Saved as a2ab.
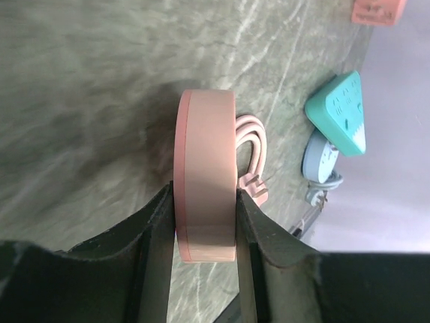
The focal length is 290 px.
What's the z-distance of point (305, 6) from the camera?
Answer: Roughly 293mm.
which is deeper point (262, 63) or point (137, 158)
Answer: Point (262, 63) is the more distant one.
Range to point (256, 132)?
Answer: I'd estimate 290mm.
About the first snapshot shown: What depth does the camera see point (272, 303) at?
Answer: About 58mm from the camera.
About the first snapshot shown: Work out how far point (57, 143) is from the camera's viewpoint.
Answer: Approximately 135mm.
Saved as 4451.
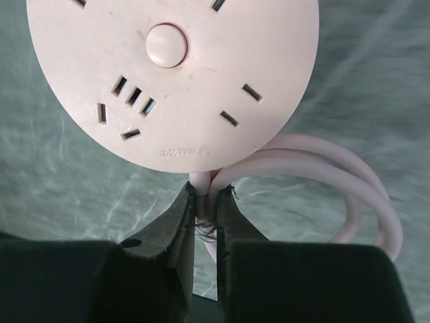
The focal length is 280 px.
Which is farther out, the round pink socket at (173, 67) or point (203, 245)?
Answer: Point (203, 245), it's more distant.
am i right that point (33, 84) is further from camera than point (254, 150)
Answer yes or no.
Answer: yes
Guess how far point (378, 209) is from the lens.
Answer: Around 134mm.
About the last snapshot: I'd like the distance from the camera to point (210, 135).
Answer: 104mm.
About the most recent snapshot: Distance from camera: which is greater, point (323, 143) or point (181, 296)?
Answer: Point (323, 143) sits farther back.
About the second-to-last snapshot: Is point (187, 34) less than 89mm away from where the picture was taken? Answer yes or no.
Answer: no
